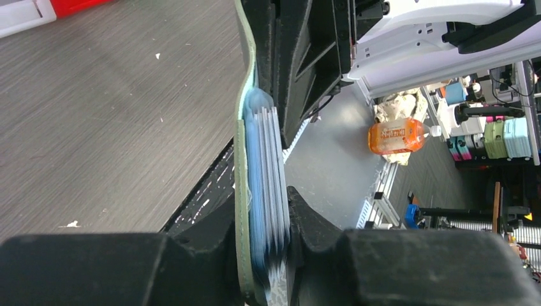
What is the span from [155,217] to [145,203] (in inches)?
1.08

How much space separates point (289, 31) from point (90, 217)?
1.207 ft

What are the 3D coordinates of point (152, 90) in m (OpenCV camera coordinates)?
(-0.188, -0.103, 0.439)

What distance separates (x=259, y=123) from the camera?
0.099 m

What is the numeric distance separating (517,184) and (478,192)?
3.618 ft

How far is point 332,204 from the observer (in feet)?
2.418

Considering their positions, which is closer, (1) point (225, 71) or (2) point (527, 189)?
(1) point (225, 71)

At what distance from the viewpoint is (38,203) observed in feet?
1.083

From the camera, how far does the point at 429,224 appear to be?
4226 mm

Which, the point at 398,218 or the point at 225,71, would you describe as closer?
the point at 225,71

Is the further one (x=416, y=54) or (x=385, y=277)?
(x=416, y=54)

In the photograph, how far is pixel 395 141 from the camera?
2.744ft

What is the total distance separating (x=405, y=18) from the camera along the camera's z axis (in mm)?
306

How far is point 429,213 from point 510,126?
2272 millimetres

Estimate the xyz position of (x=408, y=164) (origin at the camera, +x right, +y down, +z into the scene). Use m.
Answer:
(1.895, 0.129, 3.760)

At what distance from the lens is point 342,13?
16.5cm

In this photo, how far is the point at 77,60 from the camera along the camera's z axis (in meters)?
0.372

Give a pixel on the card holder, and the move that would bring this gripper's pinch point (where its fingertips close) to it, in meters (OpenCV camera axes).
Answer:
(240, 146), offset (-0.008, -0.020, -0.054)
